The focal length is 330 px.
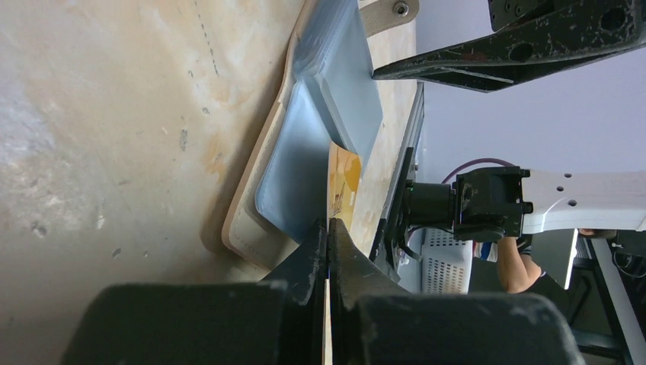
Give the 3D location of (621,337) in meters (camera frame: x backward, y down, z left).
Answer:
(-3.253, 1.545, -2.923)

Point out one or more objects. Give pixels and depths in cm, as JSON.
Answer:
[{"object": "gold credit card", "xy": [343, 186], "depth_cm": 16.3}]

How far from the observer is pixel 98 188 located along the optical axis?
0.073 m

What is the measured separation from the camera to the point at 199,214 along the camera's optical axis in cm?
10.3

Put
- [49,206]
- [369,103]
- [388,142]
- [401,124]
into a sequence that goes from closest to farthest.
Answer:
[49,206], [369,103], [388,142], [401,124]

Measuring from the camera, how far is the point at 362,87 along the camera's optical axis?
18.9cm

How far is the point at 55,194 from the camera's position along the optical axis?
0.065 meters

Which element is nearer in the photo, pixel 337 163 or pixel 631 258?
pixel 337 163

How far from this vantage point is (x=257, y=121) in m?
0.129

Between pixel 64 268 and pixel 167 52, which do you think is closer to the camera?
pixel 64 268

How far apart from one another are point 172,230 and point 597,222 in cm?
42.7

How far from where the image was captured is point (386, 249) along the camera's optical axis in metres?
0.385

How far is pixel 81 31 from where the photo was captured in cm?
6.7

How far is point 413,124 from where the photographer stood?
22.20 inches

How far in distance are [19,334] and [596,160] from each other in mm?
840

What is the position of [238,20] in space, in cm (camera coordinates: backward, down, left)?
(-11.4, -5.7, 3.1)

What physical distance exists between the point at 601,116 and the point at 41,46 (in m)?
0.781

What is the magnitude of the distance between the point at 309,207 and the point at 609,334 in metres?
4.525
